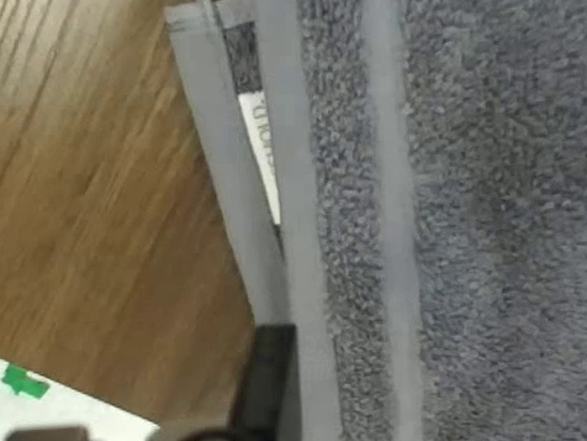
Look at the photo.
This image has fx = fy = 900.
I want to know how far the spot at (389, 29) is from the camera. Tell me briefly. The scene depth at the spot at (389, 29) is 24 centimeters.
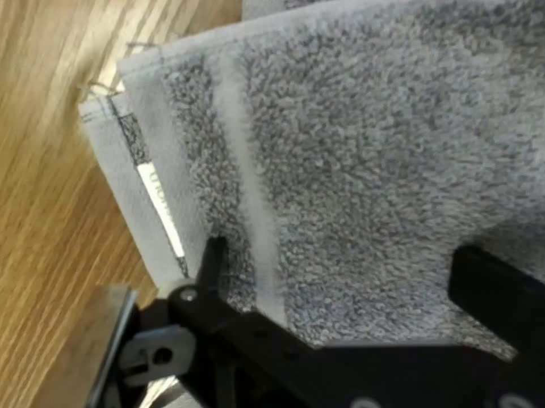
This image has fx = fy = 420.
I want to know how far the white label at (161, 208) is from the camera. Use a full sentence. The scene depth at the white label at (161, 208) is 16 centimeters.
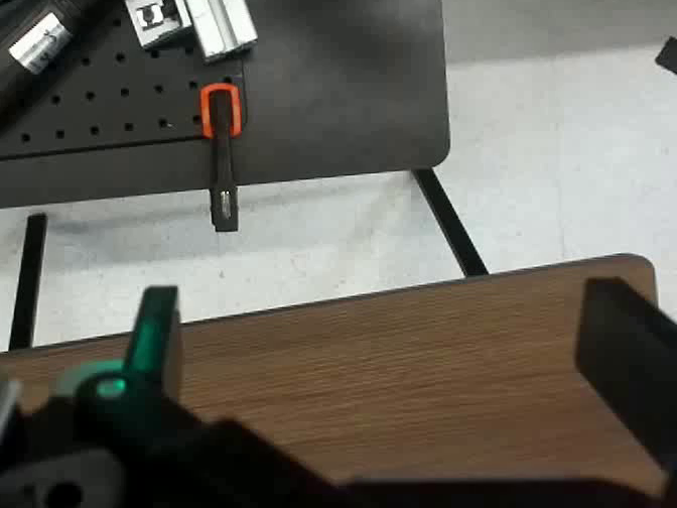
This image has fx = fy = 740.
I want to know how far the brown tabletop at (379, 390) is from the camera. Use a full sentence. The scene depth at the brown tabletop at (379, 390) is 59 centimeters.
